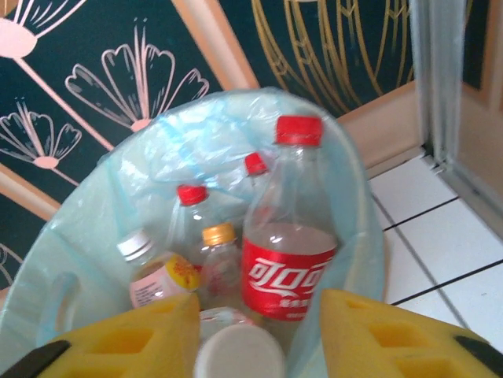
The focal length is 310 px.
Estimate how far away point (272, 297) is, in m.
0.189
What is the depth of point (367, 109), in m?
0.473
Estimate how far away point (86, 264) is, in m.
0.286
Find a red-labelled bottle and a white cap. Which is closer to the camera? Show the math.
Red-labelled bottle: pixel (291, 236), depth ≈ 19.6 cm
White cap: pixel (137, 243), depth ≈ 30.2 cm
Depths: 19.6 < 30.2
Closer to the camera: red-labelled bottle
